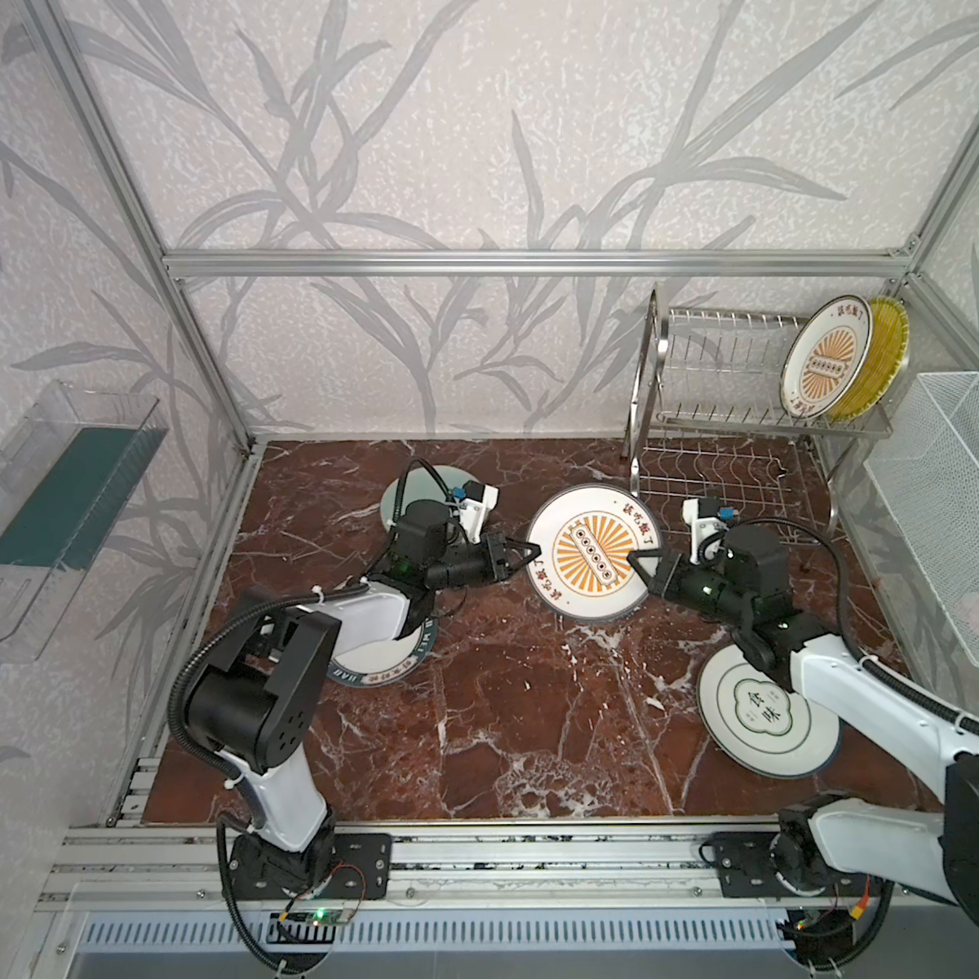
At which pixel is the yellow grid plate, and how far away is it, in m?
(891, 330), 0.807 m
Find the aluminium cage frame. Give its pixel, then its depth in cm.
(175, 264), 96.1 cm
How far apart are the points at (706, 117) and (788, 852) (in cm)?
93.5
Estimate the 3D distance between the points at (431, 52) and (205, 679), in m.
0.784
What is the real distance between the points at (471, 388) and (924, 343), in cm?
78.2
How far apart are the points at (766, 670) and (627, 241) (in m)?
0.681
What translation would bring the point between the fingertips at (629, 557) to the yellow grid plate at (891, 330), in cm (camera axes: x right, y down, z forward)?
34.2, -31.0, -4.7
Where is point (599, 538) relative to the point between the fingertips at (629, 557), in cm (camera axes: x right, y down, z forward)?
-4.1, -2.5, 1.5
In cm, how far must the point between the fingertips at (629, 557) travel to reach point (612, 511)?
7.2
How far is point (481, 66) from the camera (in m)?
0.780
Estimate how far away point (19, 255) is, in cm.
71.1
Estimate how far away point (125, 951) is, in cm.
70.5
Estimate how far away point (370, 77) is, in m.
0.789
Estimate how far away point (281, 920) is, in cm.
70.9
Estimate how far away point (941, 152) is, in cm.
86.2
